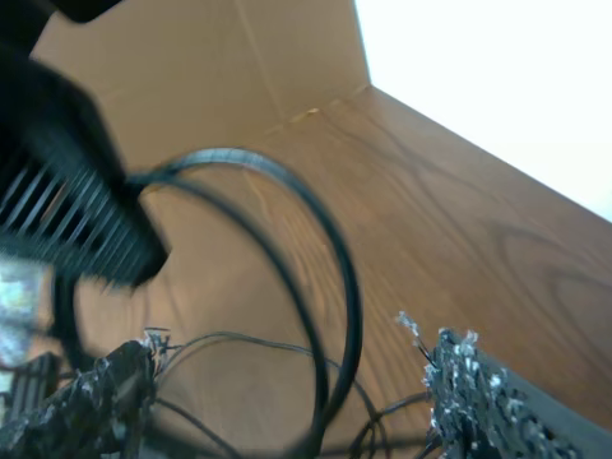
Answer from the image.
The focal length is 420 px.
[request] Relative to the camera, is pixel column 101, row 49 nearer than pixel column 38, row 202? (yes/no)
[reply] no
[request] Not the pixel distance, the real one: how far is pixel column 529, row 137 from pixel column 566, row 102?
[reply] About 3.3 inches, straight-line.
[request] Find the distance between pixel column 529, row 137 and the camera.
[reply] Roughly 22.4 inches from the viewpoint.
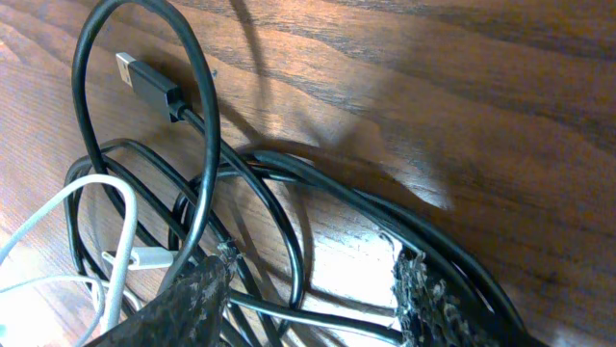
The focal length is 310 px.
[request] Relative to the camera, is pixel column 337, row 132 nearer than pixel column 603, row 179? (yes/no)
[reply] no
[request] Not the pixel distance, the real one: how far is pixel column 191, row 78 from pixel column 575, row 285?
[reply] About 5.3 inches, straight-line.
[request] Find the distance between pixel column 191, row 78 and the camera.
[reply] Roughly 4.8 inches from the viewpoint.
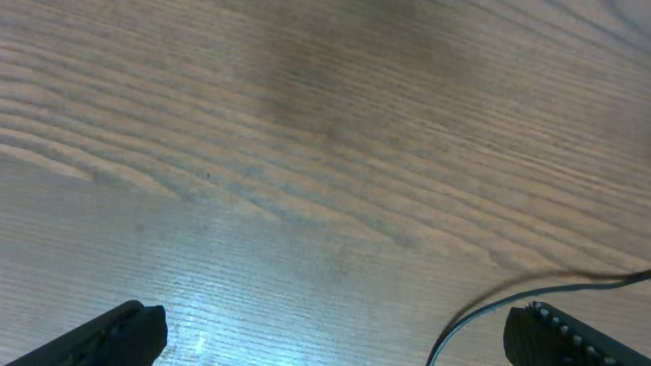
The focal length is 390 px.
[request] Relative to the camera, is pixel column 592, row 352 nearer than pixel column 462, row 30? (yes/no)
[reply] yes
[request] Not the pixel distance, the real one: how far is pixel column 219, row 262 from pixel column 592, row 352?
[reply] About 9.8 inches, straight-line.
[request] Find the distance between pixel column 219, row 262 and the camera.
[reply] Roughly 11.0 inches from the viewpoint.
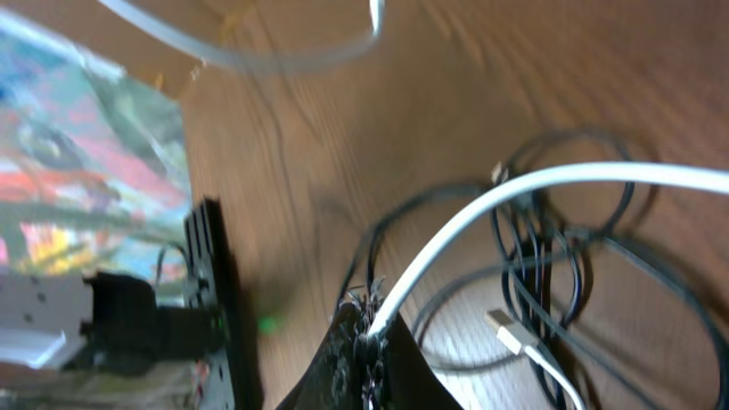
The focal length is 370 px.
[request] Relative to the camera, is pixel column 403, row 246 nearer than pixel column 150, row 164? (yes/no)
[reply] yes
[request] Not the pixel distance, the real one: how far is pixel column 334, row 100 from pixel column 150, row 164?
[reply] About 26.7 inches, straight-line.
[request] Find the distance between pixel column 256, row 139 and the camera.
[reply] Roughly 21.4 inches from the viewpoint.
